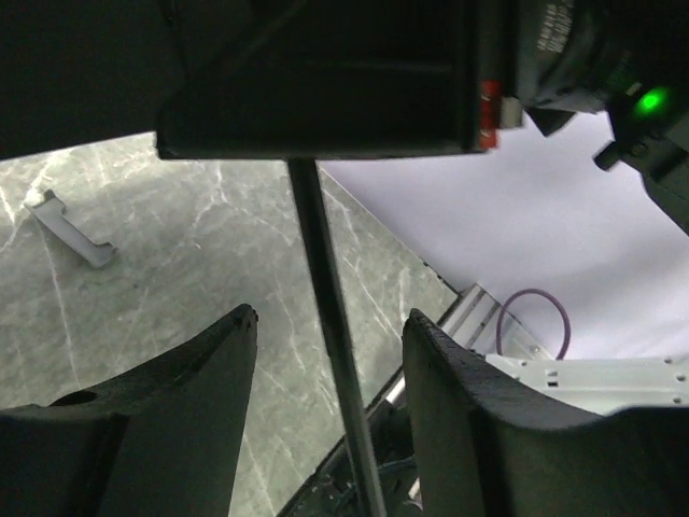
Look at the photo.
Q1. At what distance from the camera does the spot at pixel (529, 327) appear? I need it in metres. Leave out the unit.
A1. 0.717

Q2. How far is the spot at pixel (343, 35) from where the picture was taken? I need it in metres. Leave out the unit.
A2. 0.127

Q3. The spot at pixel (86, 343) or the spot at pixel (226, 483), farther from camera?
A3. spot at pixel (86, 343)

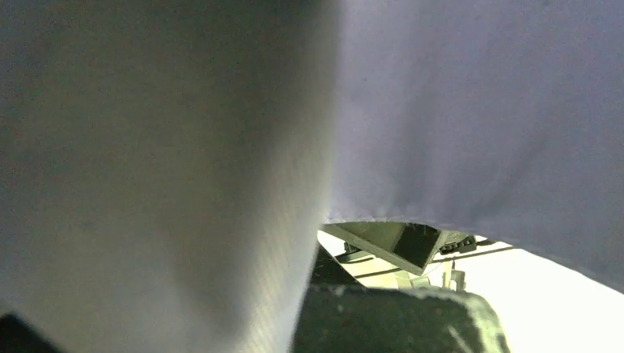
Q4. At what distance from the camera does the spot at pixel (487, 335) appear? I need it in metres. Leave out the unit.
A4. 0.032

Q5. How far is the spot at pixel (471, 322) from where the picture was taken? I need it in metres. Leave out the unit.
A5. 0.032

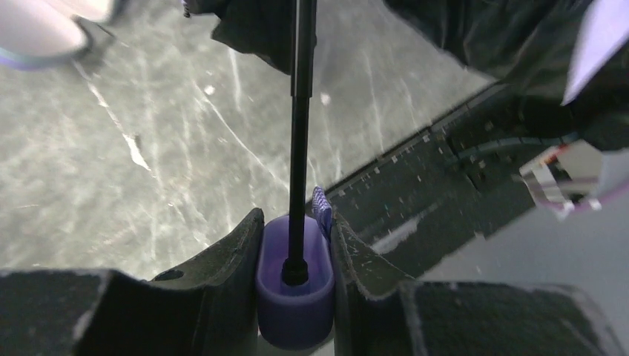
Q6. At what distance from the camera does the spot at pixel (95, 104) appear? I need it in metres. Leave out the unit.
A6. 0.279

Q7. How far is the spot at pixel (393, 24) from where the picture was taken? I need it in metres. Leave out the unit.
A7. 0.310

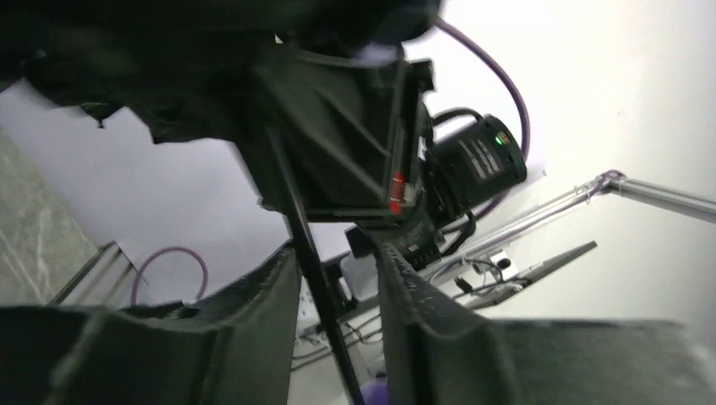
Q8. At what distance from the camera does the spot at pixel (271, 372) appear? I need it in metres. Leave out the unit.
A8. 0.092

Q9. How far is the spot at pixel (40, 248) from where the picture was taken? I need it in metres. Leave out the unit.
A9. 0.428

